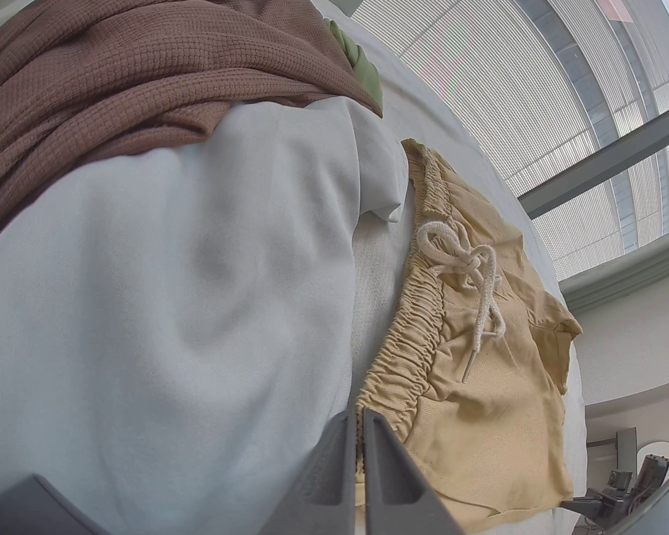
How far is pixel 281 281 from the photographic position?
76mm

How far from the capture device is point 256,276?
6.9cm

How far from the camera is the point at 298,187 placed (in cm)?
8.2

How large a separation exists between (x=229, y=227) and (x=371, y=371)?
7.7cm

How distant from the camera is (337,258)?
0.314 ft

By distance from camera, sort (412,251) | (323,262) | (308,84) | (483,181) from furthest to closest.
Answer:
(483,181), (412,251), (308,84), (323,262)

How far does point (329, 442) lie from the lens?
62 mm

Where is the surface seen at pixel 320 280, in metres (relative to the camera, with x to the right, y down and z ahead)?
(-0.005, 0.005, 0.088)

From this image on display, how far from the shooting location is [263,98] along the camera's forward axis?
95mm

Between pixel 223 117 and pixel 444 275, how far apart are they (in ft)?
0.493

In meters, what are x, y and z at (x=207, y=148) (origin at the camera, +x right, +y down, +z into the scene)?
(-0.042, -0.040, 0.069)

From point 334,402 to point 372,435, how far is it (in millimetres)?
18

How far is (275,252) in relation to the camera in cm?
7.4

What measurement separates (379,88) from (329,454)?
0.919 ft

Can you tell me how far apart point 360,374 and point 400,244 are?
0.317ft

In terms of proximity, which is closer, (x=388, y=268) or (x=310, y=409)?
(x=310, y=409)

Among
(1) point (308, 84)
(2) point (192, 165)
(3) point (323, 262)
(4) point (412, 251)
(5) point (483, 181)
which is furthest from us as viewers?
(5) point (483, 181)

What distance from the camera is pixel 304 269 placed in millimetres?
83

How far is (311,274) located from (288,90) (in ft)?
0.300

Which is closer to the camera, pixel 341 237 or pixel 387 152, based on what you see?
pixel 341 237

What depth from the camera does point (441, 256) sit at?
0.144 meters

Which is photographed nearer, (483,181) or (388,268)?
(388,268)

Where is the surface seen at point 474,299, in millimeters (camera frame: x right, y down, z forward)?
(102, 22, 153)
